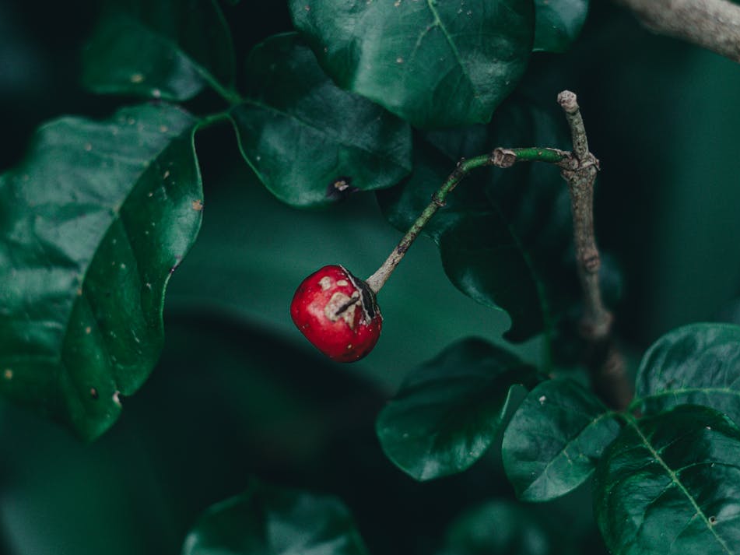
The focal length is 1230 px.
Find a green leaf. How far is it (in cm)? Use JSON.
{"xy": [84, 260], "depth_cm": 21.0}
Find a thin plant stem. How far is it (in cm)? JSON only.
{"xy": [450, 184], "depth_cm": 18.5}
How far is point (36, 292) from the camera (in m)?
0.213
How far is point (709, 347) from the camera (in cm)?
19.8
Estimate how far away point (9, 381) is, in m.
0.218
